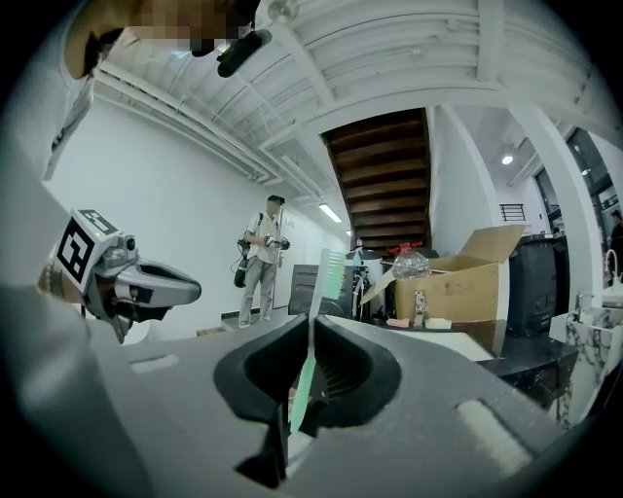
Compare the surface at (302, 139) with the surface at (319, 204): which one is closer to the camera? Answer in JSON.
=> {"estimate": "surface at (302, 139)"}
The person at (260, 256) vs the surface at (299, 195), which is nearer the lens? Answer in JSON.
=> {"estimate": "person at (260, 256)"}
